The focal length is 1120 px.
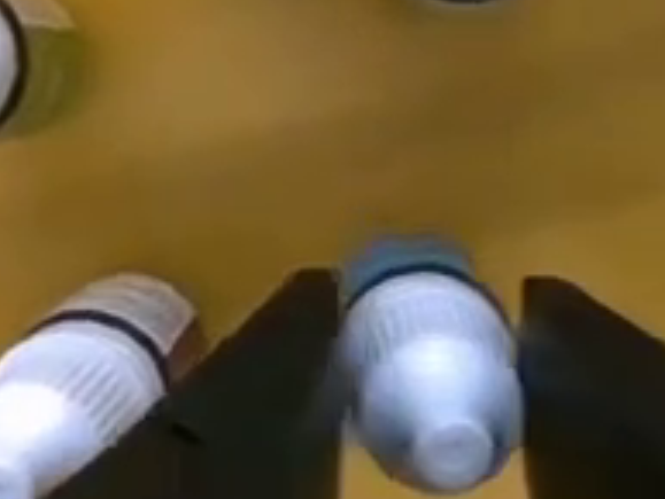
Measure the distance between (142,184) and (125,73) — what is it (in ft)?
0.05

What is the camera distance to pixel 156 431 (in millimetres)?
74

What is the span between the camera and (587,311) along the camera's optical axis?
0.10 m

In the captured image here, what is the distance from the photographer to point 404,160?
5.40 inches

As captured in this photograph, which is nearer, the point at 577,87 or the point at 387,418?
the point at 387,418

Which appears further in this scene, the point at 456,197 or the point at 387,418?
the point at 456,197

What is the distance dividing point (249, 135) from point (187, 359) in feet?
0.09

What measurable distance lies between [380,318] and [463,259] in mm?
33

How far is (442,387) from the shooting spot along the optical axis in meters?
0.09

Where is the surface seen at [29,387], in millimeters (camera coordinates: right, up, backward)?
(-27, -12, -103)

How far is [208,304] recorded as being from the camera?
0.14 meters

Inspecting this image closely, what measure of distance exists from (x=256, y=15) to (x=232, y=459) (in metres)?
0.08

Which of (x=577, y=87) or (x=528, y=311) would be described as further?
(x=577, y=87)

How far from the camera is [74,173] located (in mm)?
141

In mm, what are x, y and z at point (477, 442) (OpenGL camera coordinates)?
(12, -16, -93)

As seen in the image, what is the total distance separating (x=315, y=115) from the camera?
0.14m

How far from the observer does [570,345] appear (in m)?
0.09

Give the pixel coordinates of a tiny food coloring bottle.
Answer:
(435, 369)
